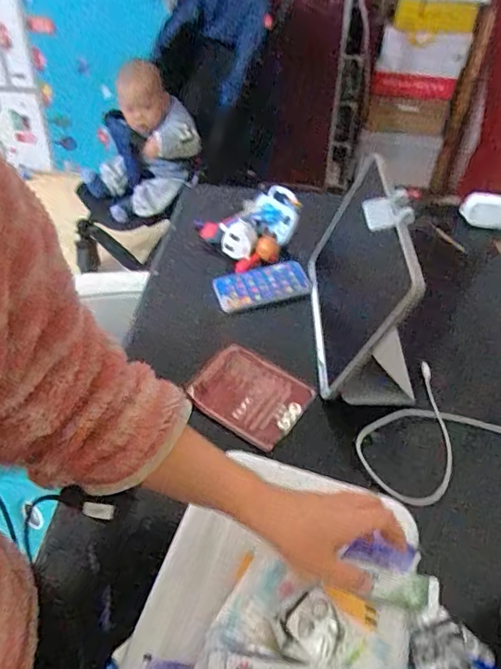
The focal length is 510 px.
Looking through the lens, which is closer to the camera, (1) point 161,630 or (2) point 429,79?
(1) point 161,630

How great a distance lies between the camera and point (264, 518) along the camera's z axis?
0.434 meters

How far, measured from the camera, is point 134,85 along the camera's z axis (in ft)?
4.408

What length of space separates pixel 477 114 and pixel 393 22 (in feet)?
1.235

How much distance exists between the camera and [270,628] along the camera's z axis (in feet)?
1.525

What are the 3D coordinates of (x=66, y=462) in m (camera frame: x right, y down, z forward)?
(-0.146, 0.102, 0.400)

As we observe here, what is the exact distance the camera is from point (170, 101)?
137.7cm

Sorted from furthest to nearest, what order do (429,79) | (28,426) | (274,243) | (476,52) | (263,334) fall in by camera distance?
(429,79)
(476,52)
(274,243)
(263,334)
(28,426)

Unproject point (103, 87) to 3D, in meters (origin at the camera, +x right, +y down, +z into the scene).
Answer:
(-0.565, -0.948, 1.947)

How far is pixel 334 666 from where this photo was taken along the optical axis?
431 millimetres

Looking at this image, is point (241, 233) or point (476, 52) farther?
point (476, 52)

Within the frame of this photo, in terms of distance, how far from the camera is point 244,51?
150.1cm

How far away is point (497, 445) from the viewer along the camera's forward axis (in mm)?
656

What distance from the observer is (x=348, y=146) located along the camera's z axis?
1845mm

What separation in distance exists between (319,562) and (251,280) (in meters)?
0.488

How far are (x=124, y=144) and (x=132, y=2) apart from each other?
0.638 metres

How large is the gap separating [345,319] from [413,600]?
425mm

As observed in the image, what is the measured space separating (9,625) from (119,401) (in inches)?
7.55

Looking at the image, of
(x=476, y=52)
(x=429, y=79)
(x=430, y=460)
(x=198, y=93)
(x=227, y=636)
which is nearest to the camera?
(x=227, y=636)

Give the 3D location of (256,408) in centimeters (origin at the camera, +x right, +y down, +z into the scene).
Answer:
(0.8, 10.1, 68.8)

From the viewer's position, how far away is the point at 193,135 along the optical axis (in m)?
1.369

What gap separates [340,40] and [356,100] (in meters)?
0.201
